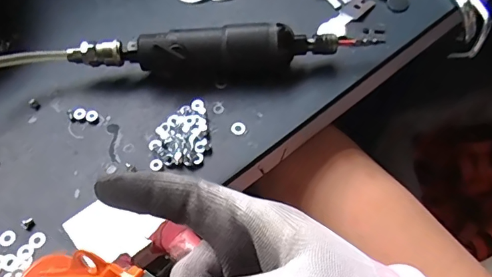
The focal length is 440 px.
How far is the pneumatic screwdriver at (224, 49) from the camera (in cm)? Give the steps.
Edge pixels: (80, 43), (377, 43)
True span parallel to the image plane ≈ 27.4 cm
Apparent span = 377 − 80 = 297 px
Distance from the camera = focal length × true span ÷ apparent span = 440 × 27.4 ÷ 297 = 40.6 cm
